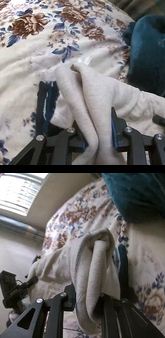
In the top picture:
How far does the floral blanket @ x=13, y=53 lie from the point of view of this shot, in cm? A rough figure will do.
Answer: 27 cm
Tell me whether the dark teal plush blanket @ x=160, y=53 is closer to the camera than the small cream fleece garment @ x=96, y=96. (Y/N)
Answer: N
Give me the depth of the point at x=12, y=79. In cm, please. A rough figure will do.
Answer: 25 cm
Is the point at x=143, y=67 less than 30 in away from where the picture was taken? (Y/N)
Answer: Y
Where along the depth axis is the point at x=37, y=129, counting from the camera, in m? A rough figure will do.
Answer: 0.24 m
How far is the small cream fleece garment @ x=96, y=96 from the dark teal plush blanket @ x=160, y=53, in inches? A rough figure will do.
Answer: 21 in
